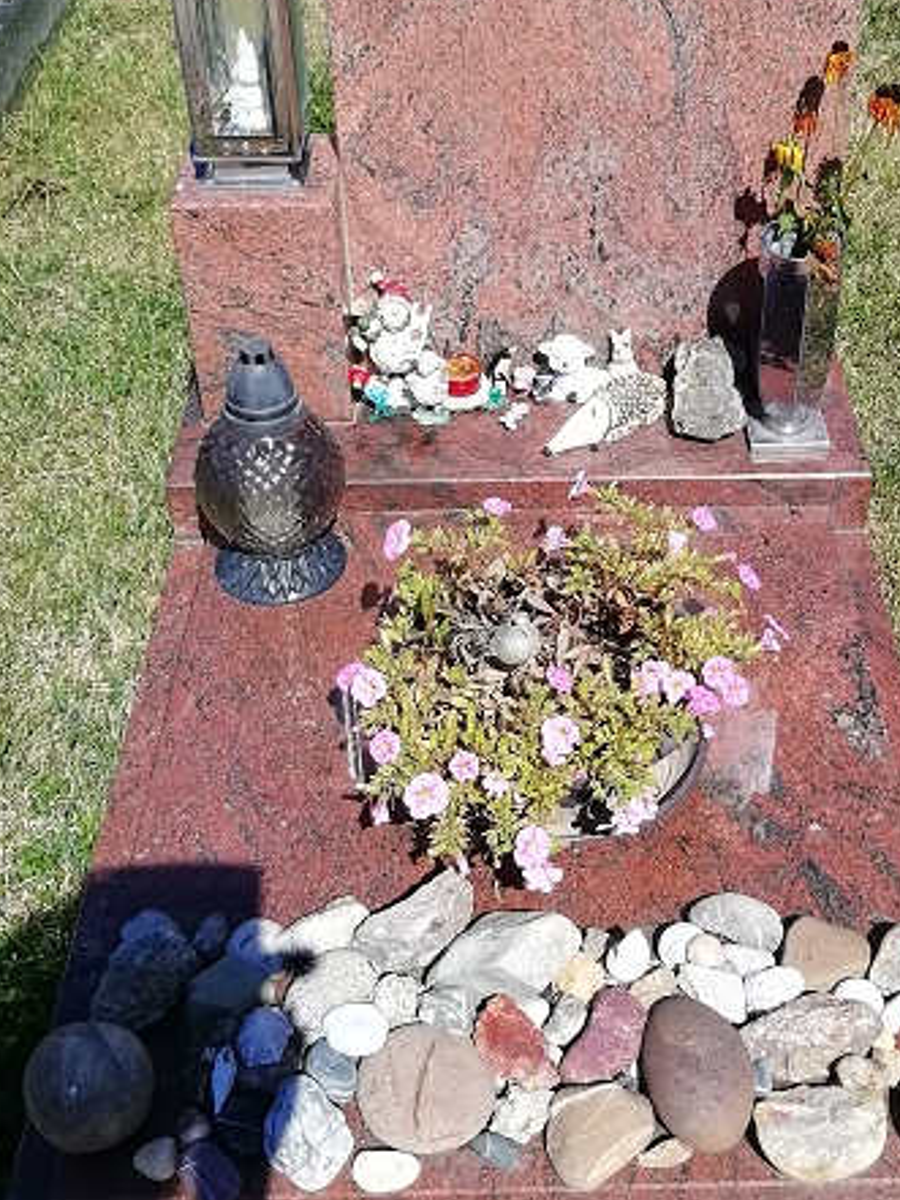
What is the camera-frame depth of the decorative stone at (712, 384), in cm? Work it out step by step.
Opposite edges: (707, 337), (707, 443)
Physical size across the line of sight ≈ 12.6 cm
Size in pixels = 443 - 337 = 106 px
Focal length ≈ 1630 px
Distance = focal length × physical size / size in pixels = 1630 × 12.6 / 106 = 193.8 cm
